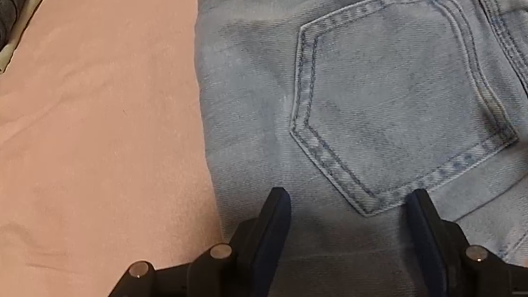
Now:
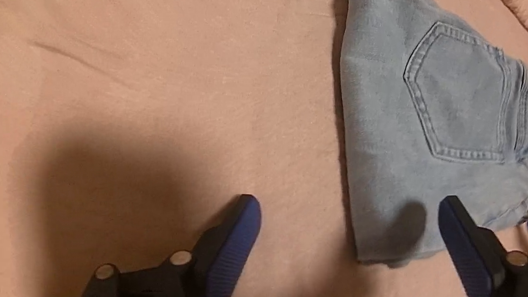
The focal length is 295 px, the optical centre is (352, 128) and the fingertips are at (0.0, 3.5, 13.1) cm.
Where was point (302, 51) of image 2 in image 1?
[178, 166]
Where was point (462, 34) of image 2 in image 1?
[355, 9]
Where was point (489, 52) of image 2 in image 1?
[413, 2]
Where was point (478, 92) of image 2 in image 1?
[415, 76]
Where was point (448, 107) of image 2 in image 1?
[368, 132]
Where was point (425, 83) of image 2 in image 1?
[324, 118]
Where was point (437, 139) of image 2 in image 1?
[366, 190]
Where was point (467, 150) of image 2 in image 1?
[431, 171]
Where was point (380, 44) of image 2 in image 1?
[232, 120]
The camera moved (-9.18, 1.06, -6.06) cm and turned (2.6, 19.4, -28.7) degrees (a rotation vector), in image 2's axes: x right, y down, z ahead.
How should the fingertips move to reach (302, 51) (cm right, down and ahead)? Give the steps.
Match in image 1: (178, 166)
Lens distortion: too large to triangulate
Estimated depth ≈ 15.0 cm
Right of the camera ≈ -2.6 cm
Down from the camera ≈ -4.1 cm
From the fingertips = (right, down, depth) - fingertips = (-2.6, -4.1, 15.0) - (0.0, 3.5, 13.1) = (-2.6, -7.6, 1.9) cm
Between the fingers? no
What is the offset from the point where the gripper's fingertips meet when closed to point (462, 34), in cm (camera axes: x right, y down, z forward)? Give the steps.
Match in image 1: (355, 9)
Lens distortion: significant, but it mostly cancels in the depth
With the camera's turn undone = (355, 9) rotated by (-2.6, -19.4, 28.7) degrees = (312, 13)
Disparity in x = 312 - 462 = -150 px
Pixels from centre = 312 - 352 = -40 px
Depth = (focal length · move right - pixels from centre · move ahead) / disparity = (295 · (-9.18) - (-40) · (-6.06)) / (-150) = (-2708.1 - 242.4) / (-150) = -2950.5 / (-150) = 19.7 cm
Right of the camera ≈ 8.1 cm
Down from the camera ≈ -6.8 cm
From the fingertips = (right, down, depth) - fingertips = (8.1, -6.8, 19.7) - (0.0, 3.5, 13.1) = (8.1, -10.3, 6.6) cm
Between the fingers? no
